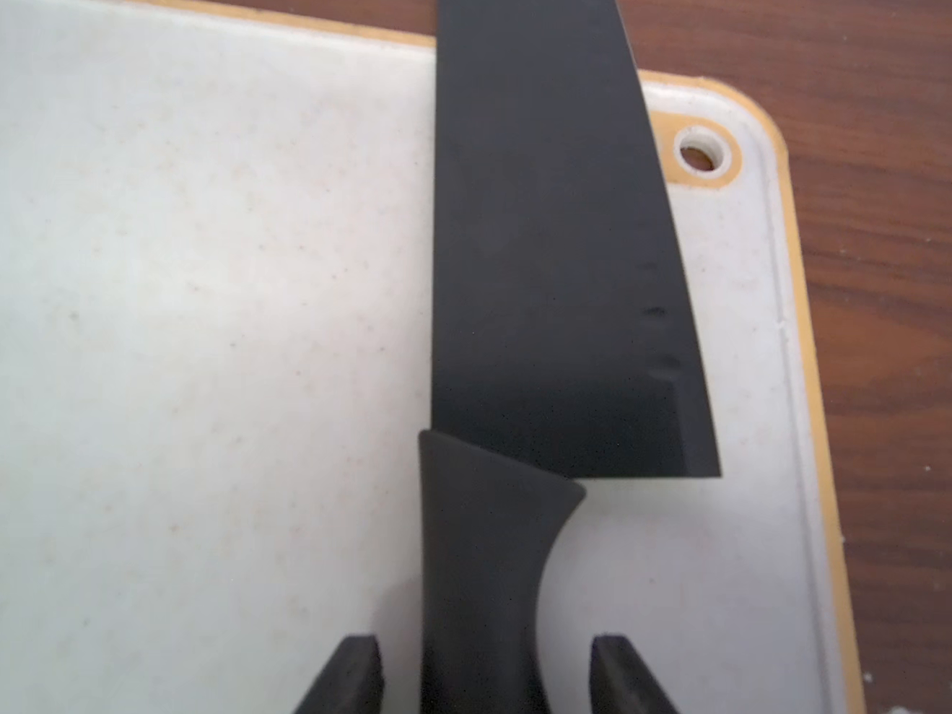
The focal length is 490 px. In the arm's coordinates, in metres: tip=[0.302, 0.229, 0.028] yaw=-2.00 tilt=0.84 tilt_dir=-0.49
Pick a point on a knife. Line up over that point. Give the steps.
Knife: pixel (543, 237)
Spot straight below the gripper: (465, 645)
Gap right in the image ≈ 0.020 m
Gap up in the image ≈ 0.092 m
Image right, in the arm's axes = (cos(yaw), sin(yaw)) = (cos(-2.00), sin(-2.00)) = (-0.416, -0.909)
Image up, in the arm's axes = (-sin(yaw), cos(yaw)) = (0.909, -0.416)
Move = gap right * image right + gap up * image up = 0.020 * (-0.416, -0.909) + 0.092 * (0.909, -0.416) = (0.075, -0.056) m
Goal = tip + move = (0.302, 0.229) + (0.075, -0.056) = (0.377, 0.173) m
Length of the move = sqrt(0.075^2 + (-0.056)^2) = 0.094 m
Lined up to begin with (within 0.02 m)? 0.094 >= 0.02, so no
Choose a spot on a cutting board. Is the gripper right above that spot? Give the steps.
Cutting board: pixel (93, 312)
Spot straight below the gripper: (465, 645)
Gap right in the image ≈ -0.090 m
Gap up in the image ≈ 0.065 m
Image right, in the arm's axes = (cos(yaw), sin(yaw)) = (cos(-2.00), sin(-2.00)) = (-0.416, -0.909)
Image up, in the arm's axes = (-sin(yaw), cos(yaw)) = (0.909, -0.416)
Move = gap right * image right + gap up * image up = -0.090 * (-0.416, -0.909) + 0.065 * (0.909, -0.416) = (0.097, 0.055) m
Goal = tip + move = (0.302, 0.229) + (0.097, 0.055) = (0.399, 0.284) m
Length of the move = sqrt(0.097^2 + 0.055^2) = 0.112 m
Lined up (within 0.02 m)? 0.112 >= 0.02, so no
